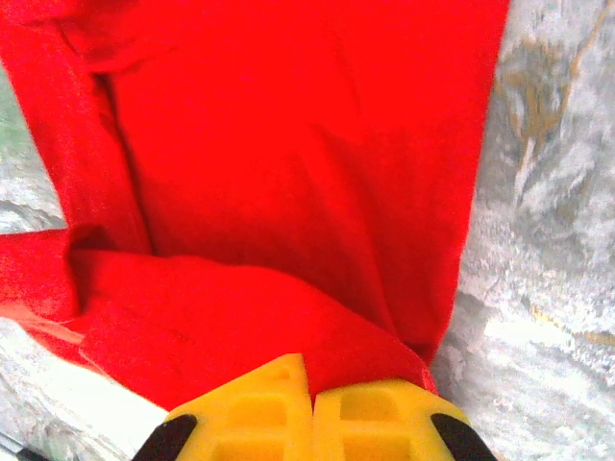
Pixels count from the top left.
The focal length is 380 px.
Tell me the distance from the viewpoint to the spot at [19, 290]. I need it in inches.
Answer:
approx. 6.5 inches
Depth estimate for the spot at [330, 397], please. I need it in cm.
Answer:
approx. 7.0 centimeters
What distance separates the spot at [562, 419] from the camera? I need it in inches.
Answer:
approx. 5.7 inches
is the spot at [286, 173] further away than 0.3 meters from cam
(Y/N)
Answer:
N
